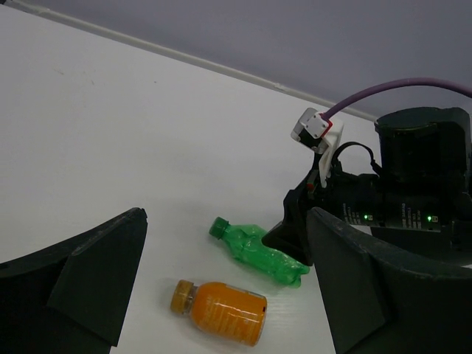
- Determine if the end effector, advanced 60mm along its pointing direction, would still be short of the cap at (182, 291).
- No.
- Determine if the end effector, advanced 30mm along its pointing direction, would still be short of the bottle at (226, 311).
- No.
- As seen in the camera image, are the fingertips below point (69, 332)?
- No.
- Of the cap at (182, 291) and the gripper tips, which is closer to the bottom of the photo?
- The cap at (182, 291) is nearer the bottom of the photo than the gripper tips.
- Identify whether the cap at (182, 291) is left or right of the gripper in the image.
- Left, as far as I can tell.
